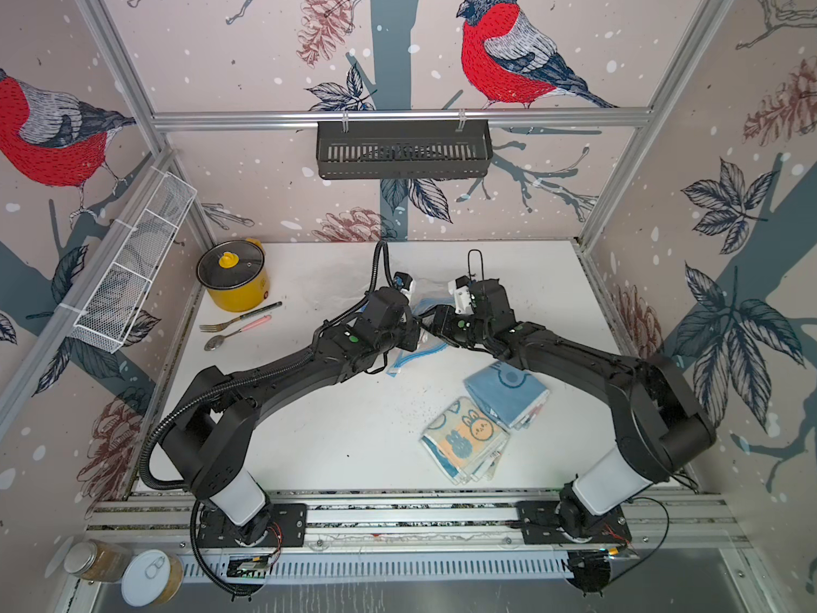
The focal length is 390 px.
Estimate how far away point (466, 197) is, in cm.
115.8
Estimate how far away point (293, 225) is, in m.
1.235
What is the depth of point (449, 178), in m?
1.113
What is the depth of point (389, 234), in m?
1.262
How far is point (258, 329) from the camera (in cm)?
103.5
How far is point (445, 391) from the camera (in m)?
0.924
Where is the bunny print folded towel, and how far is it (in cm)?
(459, 424), 85.0 cm
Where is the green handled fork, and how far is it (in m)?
(206, 328), 1.029 m
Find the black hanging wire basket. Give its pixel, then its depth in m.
(343, 153), 0.948 m
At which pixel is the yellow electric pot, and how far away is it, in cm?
(234, 274), 100.0 cm
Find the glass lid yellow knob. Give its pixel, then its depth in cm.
(232, 264), 100.4 cm
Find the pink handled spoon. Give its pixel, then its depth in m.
(216, 340), 1.015 m
